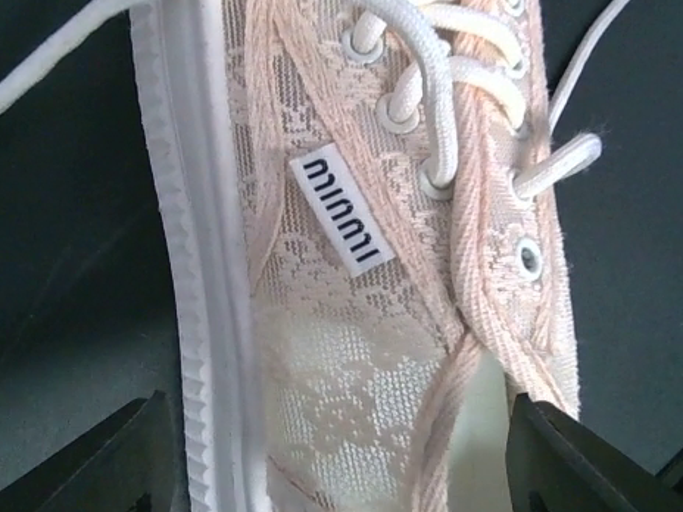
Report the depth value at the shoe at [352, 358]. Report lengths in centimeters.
Approx. 10.8 cm
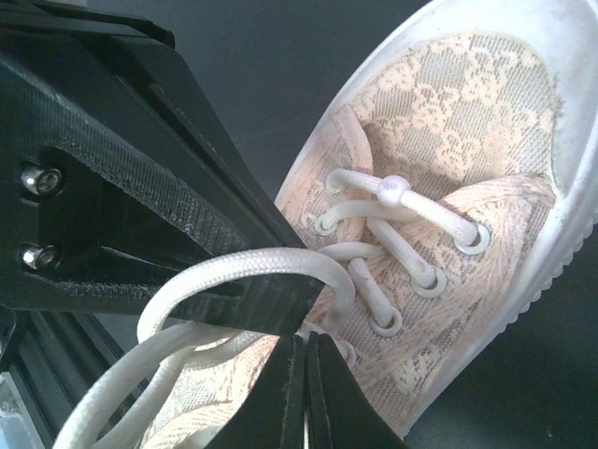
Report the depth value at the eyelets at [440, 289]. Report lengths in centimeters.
Approx. 9.6 cm
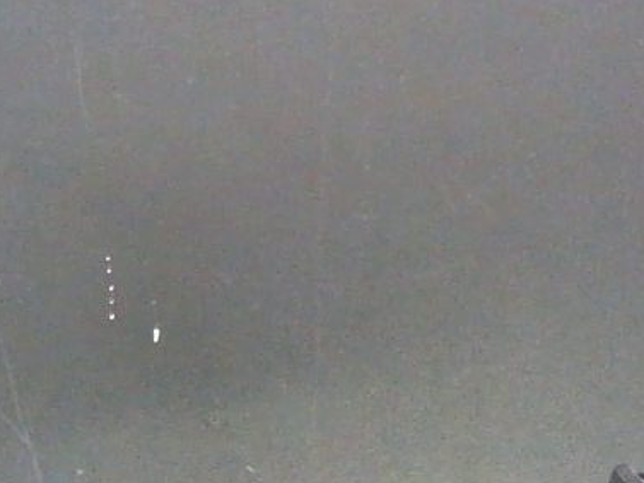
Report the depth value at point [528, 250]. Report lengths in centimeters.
Approx. 31.7 cm
